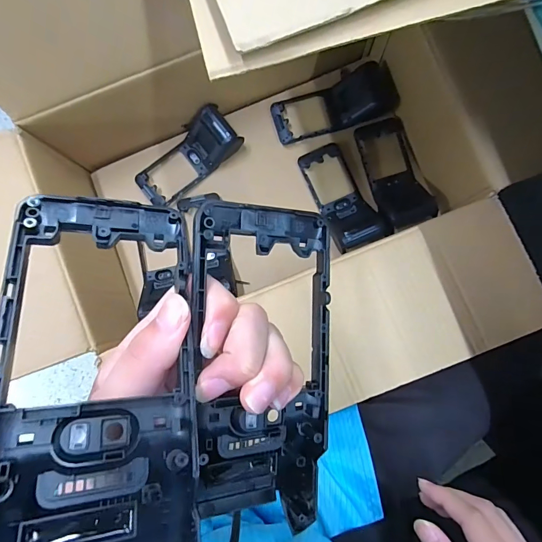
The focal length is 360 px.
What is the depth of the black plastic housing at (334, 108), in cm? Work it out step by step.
Edges: (274, 127), (394, 82)
Actual span ≈ 20.5 cm
Apparent span = √((394 − 274)² + (127 − 82)²) = 128 px
Depth = focal length × actual span / apparent span = 360 × 20.5 / 128 = 57.7 cm
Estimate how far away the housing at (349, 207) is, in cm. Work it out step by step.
Edges: (319, 147), (367, 244)
Actual span ≈ 16.7 cm
Apparent span = √((367 − 319)² + (244 − 147)²) = 108 px
Depth = focal length × actual span / apparent span = 360 × 16.7 / 108 = 55.7 cm
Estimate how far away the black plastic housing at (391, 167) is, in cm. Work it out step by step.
Edges: (371, 122), (415, 225)
Actual span ≈ 17.3 cm
Apparent span = √((415 − 371)² + (225 − 122)²) = 112 px
Depth = focal length × actual span / apparent span = 360 × 17.3 / 112 = 55.6 cm
